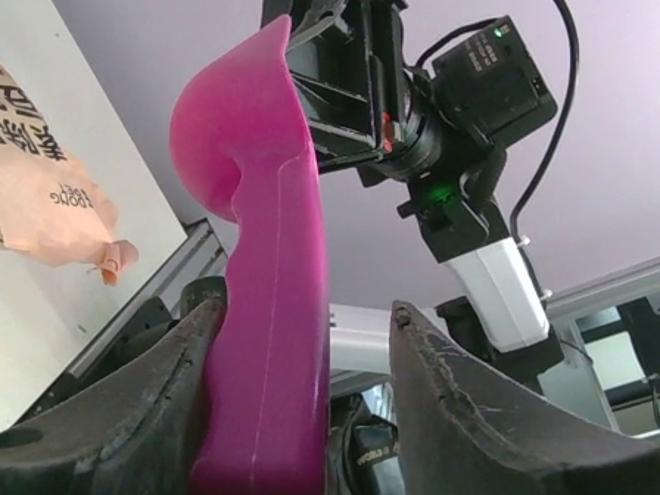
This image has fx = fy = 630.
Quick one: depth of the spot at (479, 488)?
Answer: 2.6 inches.
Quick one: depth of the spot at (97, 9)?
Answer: 30.4 inches.
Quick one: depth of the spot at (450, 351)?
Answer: 4.3 inches.
